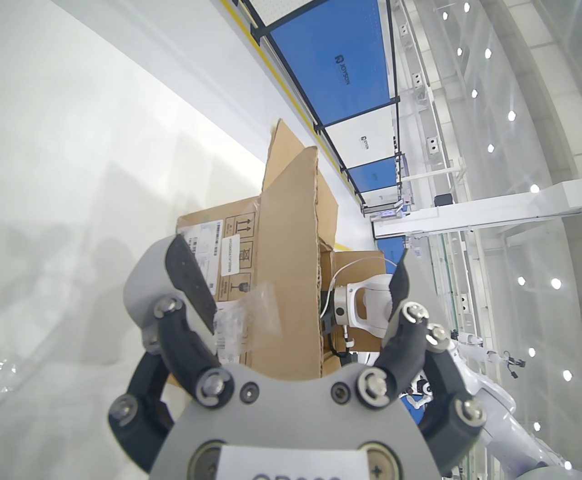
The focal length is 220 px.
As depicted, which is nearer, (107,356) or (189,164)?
(107,356)

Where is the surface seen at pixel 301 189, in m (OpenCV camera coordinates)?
(0.004, -0.043, 0.184)

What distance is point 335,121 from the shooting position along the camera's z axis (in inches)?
117.11

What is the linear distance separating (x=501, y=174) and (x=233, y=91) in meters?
7.732

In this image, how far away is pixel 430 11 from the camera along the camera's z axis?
19.253 ft

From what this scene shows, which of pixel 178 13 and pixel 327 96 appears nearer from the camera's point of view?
pixel 178 13

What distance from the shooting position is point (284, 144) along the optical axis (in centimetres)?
31.8

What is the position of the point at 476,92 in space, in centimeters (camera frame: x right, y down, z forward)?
(541.3, -446.0, 609.1)

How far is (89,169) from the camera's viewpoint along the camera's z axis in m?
0.245

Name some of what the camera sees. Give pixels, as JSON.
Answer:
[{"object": "clear plastic pouch", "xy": [254, 309]}, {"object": "box", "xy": [291, 205]}]

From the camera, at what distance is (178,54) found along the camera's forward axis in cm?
114.2

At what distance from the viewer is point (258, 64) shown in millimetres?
1922

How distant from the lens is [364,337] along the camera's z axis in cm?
42.9

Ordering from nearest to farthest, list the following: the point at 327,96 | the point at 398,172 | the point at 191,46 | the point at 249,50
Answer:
1. the point at 191,46
2. the point at 249,50
3. the point at 327,96
4. the point at 398,172

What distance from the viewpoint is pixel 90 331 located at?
0.228 m

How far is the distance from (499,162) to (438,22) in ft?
15.143

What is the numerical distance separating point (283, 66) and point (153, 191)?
2580 mm

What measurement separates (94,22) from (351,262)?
1.344 metres
